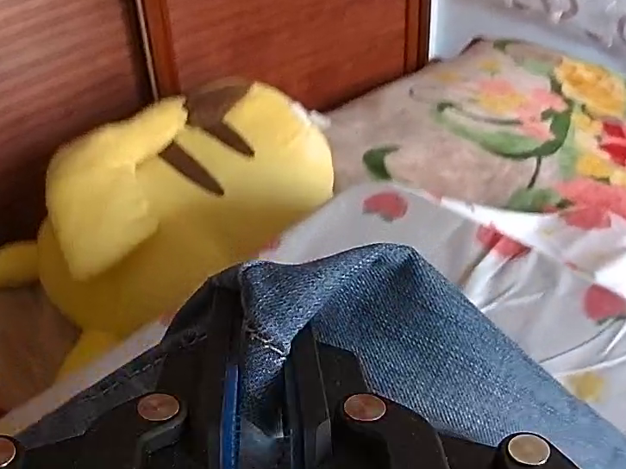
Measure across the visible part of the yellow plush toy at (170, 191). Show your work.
Actual size ~ 37.1 cm
Edges: (41, 281), (297, 104)
Size in pixels = sqrt((297 - 41)**2 + (281 - 104)**2) = 311 px
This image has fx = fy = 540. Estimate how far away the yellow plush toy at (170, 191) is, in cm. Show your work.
Depth = focal length * actual size / size in pixels = 540 * 37.1 / 311 = 64.4 cm
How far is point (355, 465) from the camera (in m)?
0.072
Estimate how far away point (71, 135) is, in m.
0.795
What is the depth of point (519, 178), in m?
0.798
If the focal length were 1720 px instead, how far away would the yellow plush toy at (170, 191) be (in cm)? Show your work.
Depth = focal length * actual size / size in pixels = 1720 * 37.1 / 311 = 205.2 cm
